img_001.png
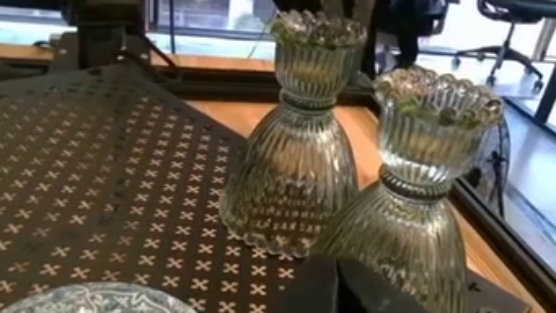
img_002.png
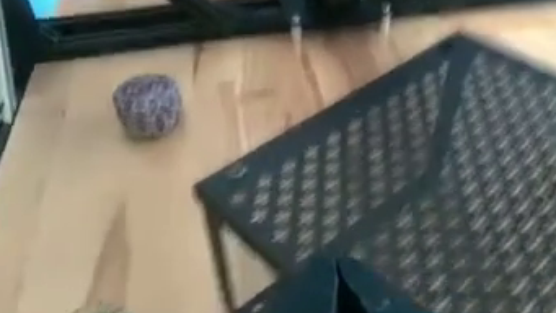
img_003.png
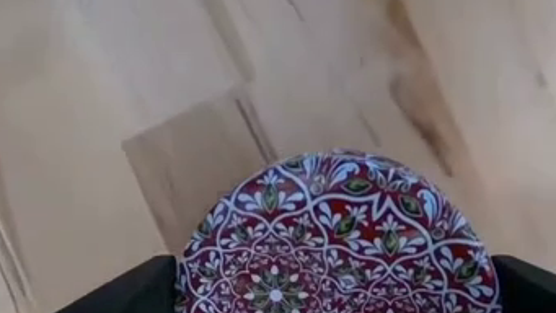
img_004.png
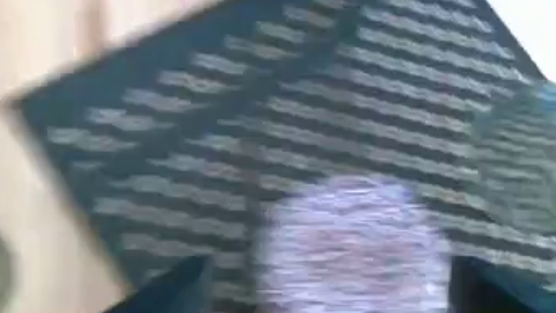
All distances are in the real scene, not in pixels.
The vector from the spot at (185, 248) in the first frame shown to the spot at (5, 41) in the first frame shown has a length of 27.1 inches.
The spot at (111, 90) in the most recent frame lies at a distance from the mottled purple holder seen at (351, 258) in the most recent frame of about 4.2 inches.
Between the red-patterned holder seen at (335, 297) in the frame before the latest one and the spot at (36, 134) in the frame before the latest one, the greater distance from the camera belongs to the spot at (36, 134) in the frame before the latest one.
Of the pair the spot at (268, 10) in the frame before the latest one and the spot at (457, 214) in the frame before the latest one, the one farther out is the spot at (268, 10) in the frame before the latest one.
